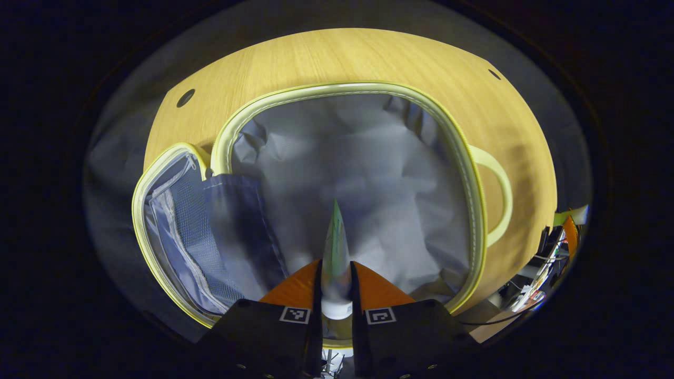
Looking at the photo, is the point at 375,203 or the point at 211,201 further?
the point at 375,203

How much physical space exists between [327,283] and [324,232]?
0.08 metres

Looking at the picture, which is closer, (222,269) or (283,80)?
(222,269)

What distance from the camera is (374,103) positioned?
0.15m

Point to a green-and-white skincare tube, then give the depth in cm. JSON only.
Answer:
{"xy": [335, 251], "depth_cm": 12.0}

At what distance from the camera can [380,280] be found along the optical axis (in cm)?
10.3

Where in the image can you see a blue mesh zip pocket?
(181, 231)

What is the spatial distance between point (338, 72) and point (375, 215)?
0.24m

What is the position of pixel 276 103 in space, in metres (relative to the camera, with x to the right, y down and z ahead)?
(-0.057, -0.097, 0.133)

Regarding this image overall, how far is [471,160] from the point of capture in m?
0.12

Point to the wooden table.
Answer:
[368,55]

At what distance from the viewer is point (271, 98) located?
0.417 feet

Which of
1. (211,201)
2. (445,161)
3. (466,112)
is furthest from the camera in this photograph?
(466,112)

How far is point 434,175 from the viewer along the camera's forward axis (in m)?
0.16

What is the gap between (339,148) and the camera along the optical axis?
0.604 feet

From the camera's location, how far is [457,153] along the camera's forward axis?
0.12 m

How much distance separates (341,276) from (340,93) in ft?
0.59

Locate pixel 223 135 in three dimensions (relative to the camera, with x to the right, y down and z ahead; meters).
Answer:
(-0.101, -0.058, 0.118)

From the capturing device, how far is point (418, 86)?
0.640ft

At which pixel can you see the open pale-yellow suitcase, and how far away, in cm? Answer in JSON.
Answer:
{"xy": [476, 199], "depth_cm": 11.7}

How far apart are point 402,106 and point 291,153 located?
0.452 ft
